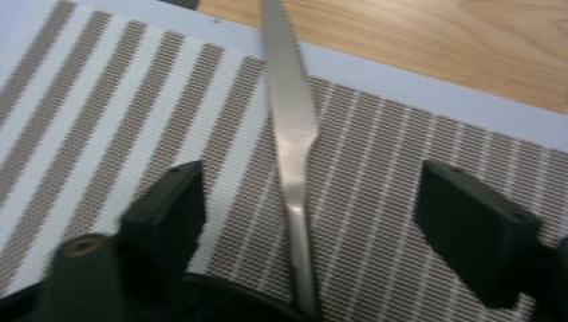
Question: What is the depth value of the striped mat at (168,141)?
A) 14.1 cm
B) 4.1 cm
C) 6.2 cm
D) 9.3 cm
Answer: A

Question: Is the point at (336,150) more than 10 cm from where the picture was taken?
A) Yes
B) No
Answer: A

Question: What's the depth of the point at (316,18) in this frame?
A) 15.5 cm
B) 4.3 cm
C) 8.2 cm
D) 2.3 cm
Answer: A

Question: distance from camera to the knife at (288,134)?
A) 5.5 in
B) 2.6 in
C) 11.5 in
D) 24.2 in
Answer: A

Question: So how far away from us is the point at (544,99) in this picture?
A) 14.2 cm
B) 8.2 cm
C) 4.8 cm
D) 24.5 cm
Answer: A

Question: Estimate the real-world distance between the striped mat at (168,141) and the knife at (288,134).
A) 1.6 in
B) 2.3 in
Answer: B

